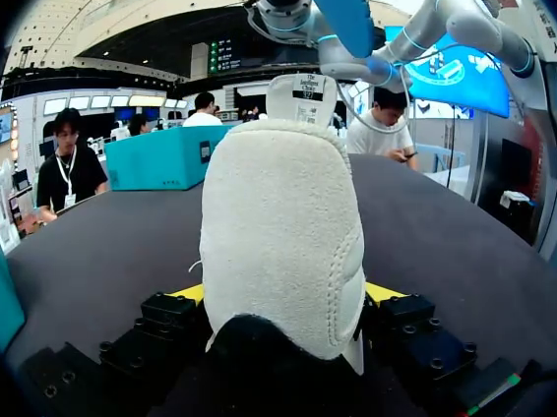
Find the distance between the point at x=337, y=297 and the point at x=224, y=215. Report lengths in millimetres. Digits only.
45

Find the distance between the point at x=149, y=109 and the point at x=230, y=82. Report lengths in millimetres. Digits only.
3015

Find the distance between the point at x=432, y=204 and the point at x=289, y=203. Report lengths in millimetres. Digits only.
386

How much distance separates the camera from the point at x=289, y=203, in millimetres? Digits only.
62

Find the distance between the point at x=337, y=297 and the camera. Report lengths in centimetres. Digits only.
6.0

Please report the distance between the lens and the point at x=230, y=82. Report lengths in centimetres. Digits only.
611.4

